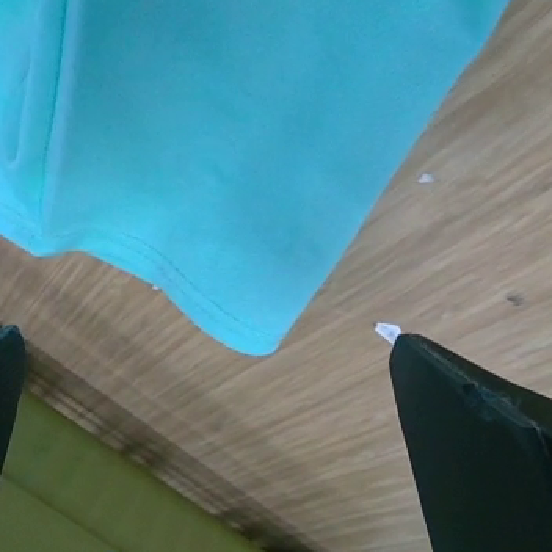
[INFO] the small white tag at (x=384, y=328) ahead of fingertips along the tool axis: 4.7 cm
[INFO] lateral correction for the small white tag at (x=384, y=328): right
